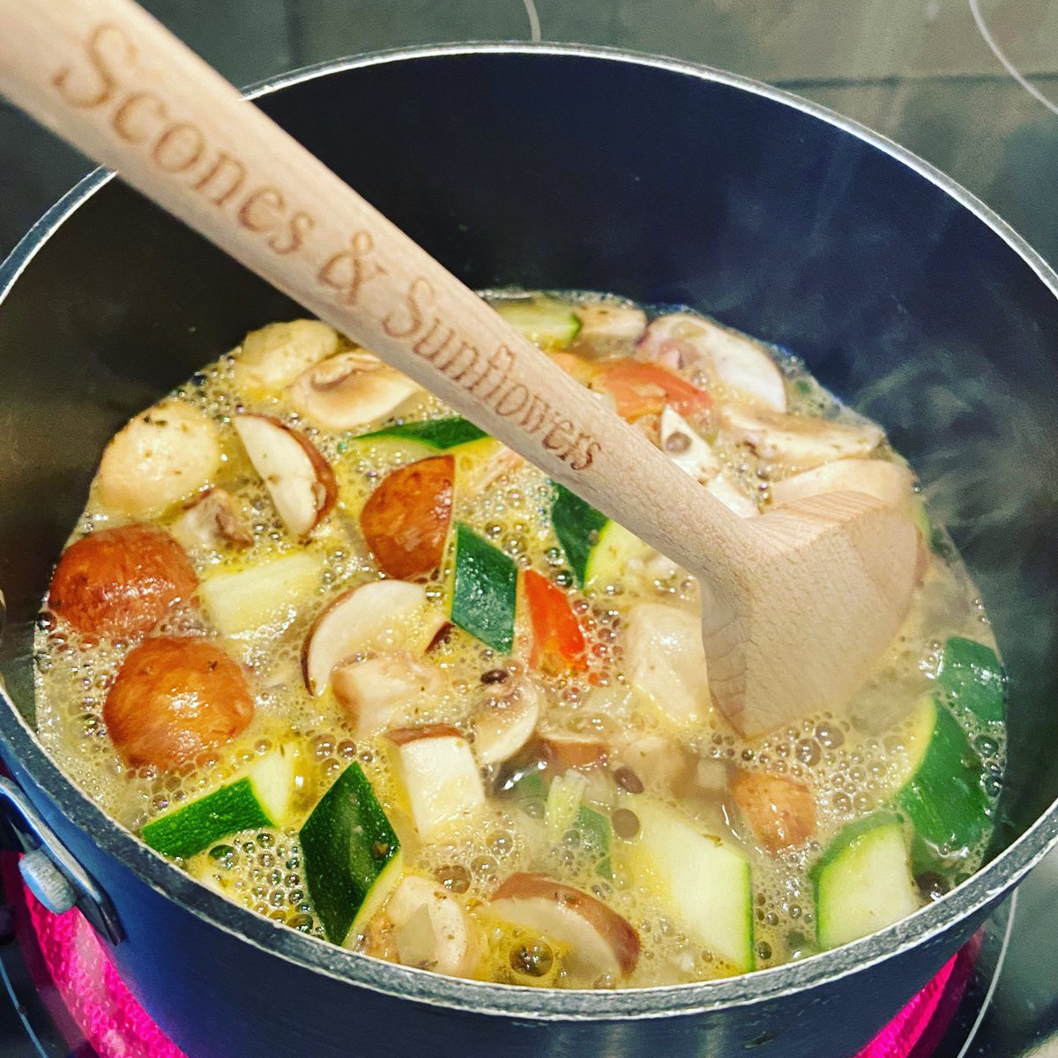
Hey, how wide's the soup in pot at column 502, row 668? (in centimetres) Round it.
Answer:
19 centimetres
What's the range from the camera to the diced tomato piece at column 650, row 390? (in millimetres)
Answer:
385 millimetres
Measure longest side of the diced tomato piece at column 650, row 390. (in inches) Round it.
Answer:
1 inch
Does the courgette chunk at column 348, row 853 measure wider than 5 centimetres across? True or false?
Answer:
false
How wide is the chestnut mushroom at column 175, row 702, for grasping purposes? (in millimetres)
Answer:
28 millimetres
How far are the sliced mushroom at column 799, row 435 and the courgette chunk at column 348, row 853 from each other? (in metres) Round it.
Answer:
0.15 metres
